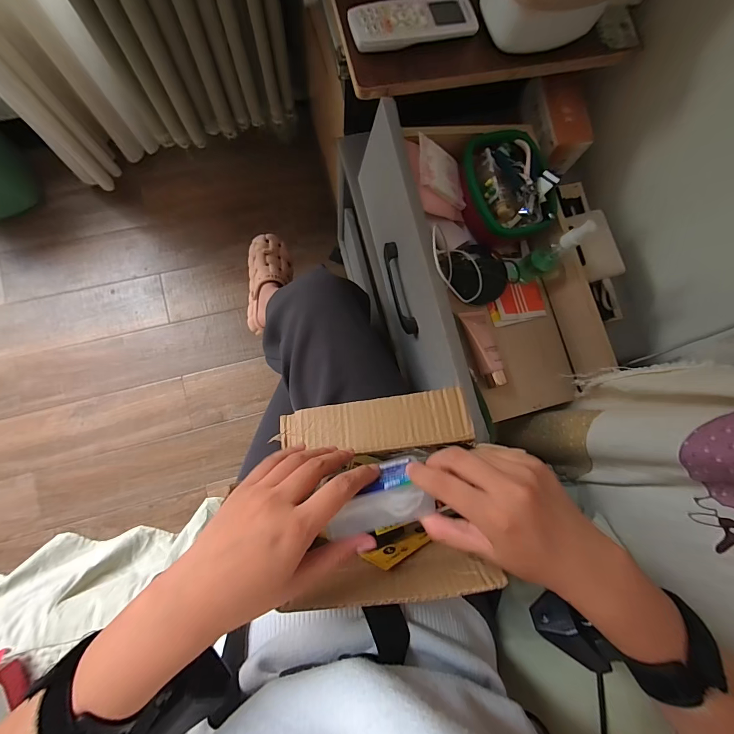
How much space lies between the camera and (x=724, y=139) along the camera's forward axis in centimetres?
43.3

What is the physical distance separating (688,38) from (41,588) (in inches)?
46.86

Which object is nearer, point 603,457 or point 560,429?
point 603,457

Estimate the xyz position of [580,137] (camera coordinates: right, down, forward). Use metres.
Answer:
(0.332, -0.357, 0.540)

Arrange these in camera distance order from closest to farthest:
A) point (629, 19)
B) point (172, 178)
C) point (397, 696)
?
point (397, 696) → point (629, 19) → point (172, 178)

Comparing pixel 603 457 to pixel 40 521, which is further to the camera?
pixel 40 521

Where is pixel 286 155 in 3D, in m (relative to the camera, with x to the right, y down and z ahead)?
(-0.225, -0.596, 0.977)

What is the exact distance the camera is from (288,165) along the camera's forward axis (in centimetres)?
98.5

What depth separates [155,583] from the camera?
0.680 feet

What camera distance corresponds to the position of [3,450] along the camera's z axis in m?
0.885

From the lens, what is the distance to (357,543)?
239 mm

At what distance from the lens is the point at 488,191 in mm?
492

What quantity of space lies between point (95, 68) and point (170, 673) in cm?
111.4

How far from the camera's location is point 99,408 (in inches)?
35.62

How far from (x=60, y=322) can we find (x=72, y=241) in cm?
22.8

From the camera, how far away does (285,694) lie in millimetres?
230

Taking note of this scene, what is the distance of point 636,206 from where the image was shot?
567mm

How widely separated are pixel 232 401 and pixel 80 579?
48.8 cm

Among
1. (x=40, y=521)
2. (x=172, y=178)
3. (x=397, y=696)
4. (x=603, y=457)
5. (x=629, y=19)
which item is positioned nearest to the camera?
(x=397, y=696)

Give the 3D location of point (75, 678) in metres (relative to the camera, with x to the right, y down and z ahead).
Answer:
(-0.161, 0.171, 0.191)

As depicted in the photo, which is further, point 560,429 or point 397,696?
point 560,429

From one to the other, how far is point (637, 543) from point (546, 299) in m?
0.353

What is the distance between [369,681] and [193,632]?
0.113 metres
